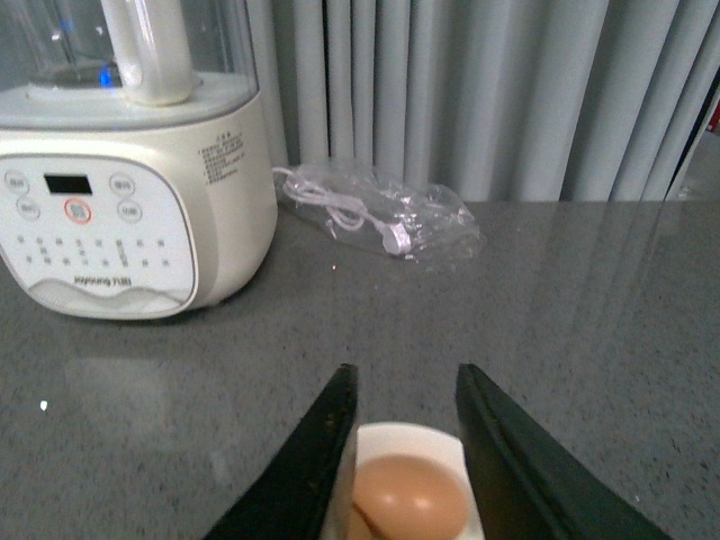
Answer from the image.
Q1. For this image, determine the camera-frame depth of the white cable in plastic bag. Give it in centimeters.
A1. Roughly 51.6 cm from the viewpoint.

